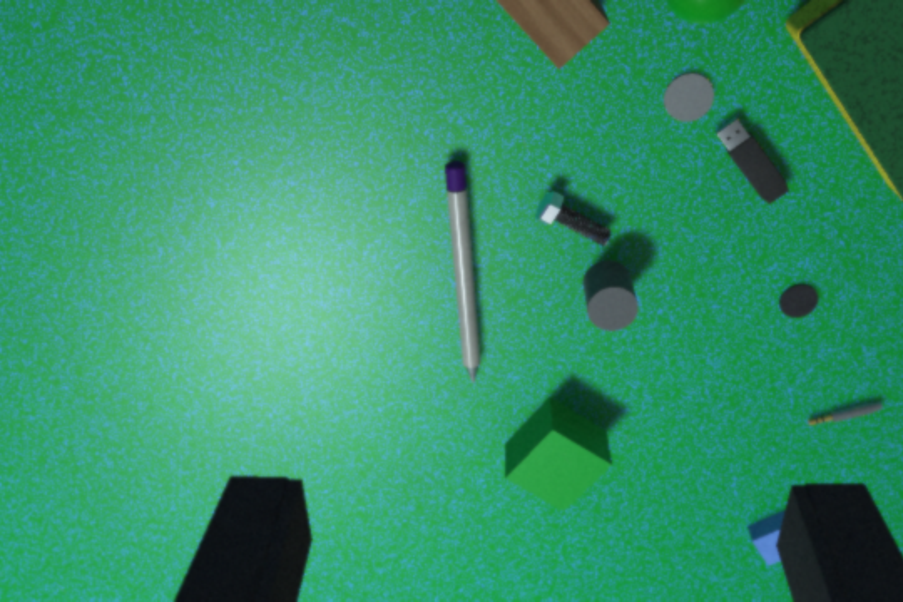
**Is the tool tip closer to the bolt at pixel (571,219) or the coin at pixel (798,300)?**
Closer one's the bolt.

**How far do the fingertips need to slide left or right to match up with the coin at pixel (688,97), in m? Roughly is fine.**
About 0.08 meters right.

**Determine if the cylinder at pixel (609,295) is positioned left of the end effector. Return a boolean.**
false

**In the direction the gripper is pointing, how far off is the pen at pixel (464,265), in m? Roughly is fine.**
0.31 meters from the fingertips.

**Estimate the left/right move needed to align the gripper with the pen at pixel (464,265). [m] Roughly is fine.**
0.03 meters left or so.

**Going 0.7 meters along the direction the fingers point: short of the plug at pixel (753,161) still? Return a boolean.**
false

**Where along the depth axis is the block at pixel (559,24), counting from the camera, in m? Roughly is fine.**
Roughly 0.39 meters from the viewpoint.

